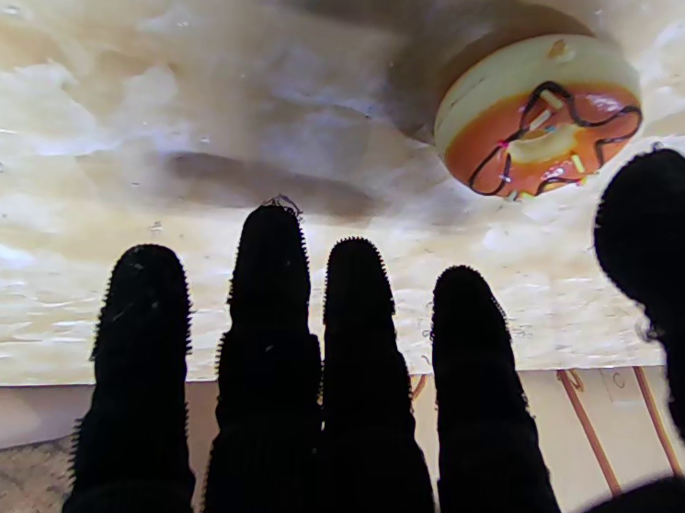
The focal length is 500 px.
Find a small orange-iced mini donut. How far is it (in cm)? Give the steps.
Pixel: (537, 121)
Opposite edges: (437, 146), (636, 85)
Apparent size = √((636 − 437)² + (146 − 85)²) = 208 px
Real size ≈ 4.5 cm
Distance = focal length × real size ÷ apparent size = 500 × 4.5 ÷ 208 = 10.8 cm
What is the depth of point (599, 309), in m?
0.311
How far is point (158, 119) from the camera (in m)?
0.122
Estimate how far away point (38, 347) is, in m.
0.250
